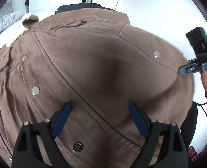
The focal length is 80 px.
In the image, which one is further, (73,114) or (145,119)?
(73,114)

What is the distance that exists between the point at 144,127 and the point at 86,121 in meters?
0.078

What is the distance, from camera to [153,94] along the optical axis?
0.425 ft

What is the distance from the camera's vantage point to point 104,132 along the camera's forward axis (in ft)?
0.340

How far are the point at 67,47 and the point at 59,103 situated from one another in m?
0.128

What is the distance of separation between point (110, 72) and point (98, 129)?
9.6 centimetres

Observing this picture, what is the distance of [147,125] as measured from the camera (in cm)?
6.6

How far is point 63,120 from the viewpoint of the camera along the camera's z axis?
81mm

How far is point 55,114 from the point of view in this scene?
78 mm

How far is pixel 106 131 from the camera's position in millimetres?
104

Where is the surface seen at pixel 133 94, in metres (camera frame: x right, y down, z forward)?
(0.051, 0.018, 0.129)

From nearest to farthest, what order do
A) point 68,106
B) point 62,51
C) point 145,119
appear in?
point 145,119 < point 68,106 < point 62,51

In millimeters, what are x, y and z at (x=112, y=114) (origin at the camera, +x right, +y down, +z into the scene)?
(14, 45, 116)

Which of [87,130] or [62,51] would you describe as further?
[62,51]

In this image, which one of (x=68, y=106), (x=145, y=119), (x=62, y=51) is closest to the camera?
(x=145, y=119)

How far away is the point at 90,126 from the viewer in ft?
0.344

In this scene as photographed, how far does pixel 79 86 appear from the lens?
0.130 meters

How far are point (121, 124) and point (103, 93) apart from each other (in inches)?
2.19

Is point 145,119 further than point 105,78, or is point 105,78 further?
point 105,78

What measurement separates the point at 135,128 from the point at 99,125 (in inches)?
2.23

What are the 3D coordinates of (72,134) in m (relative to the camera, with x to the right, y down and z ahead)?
(-0.044, 0.074, 0.096)

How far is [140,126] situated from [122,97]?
0.057 metres

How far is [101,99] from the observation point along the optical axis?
0.124 metres
